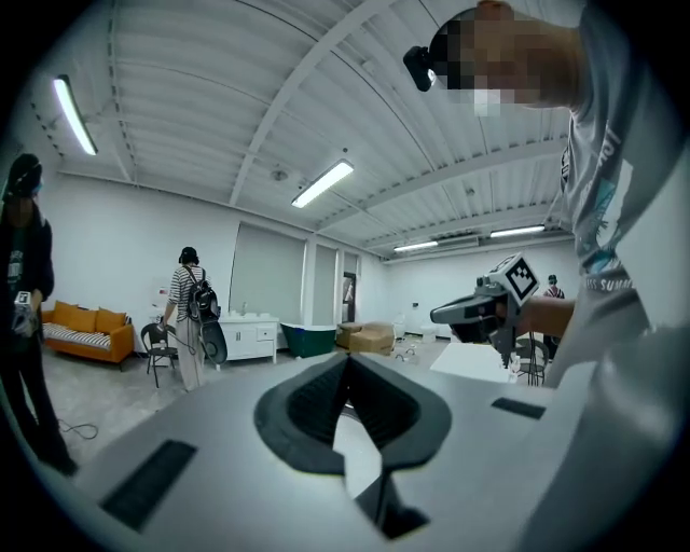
Prompt: For the surface at (460, 152) and the surface at (421, 285), which is farther from the camera? Answer in JSON.
Response: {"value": "surface at (421, 285)"}

Prompt: What depth would a depth sensor at the camera report for the surface at (197, 239)? Give it in metres. A rough figure will do. Answer in JSON.
Response: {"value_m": 2.1}

Prompt: Report the depth value at the surface at (337, 290). Give it in metres. A rough figure will do. Answer in JSON.
Response: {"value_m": 4.2}

